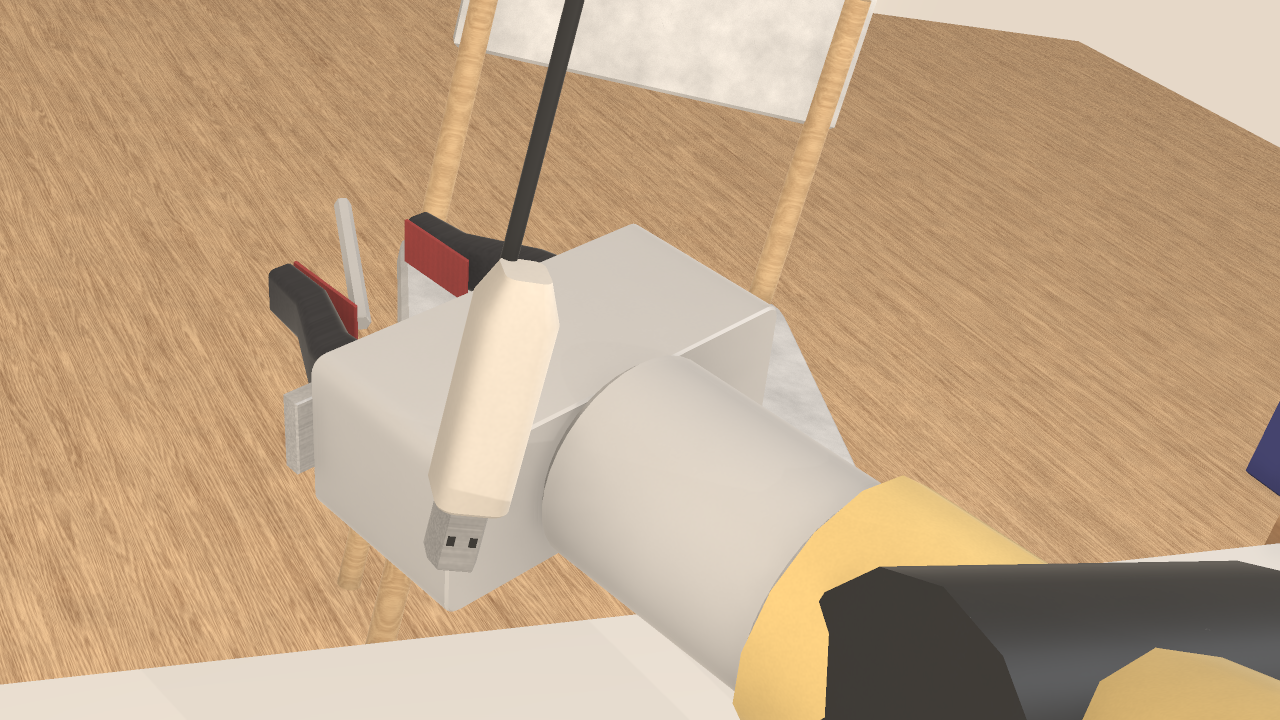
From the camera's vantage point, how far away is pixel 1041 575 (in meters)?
0.345

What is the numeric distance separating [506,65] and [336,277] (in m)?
1.455

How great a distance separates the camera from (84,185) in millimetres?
2788

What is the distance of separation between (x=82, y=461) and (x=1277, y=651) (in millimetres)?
1916

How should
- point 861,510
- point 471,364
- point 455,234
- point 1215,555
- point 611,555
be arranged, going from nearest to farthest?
point 471,364 → point 861,510 → point 611,555 → point 455,234 → point 1215,555

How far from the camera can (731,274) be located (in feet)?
10.554

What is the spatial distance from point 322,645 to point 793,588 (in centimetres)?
158.0

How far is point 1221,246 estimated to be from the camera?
4323 mm

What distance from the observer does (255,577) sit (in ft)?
6.393

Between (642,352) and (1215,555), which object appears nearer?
(642,352)

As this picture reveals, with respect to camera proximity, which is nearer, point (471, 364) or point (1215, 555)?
point (471, 364)

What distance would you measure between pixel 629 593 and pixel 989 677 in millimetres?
117

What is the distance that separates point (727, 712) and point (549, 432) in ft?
1.146

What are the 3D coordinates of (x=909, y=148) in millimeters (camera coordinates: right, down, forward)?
(708, -556, 4359)

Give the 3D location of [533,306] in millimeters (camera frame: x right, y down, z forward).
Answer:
(-15, -8, 239)

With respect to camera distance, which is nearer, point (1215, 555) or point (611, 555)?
point (611, 555)

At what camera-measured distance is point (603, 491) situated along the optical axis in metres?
0.401

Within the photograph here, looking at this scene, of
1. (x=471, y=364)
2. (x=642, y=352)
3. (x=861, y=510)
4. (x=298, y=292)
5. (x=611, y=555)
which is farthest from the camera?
(x=298, y=292)

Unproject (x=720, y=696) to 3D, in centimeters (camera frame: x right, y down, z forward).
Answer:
(3.6, 14.9, 73.4)

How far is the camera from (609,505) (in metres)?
0.400

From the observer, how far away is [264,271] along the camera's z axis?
8.792 feet

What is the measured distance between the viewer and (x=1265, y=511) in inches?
113.95

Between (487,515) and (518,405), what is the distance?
0.064ft
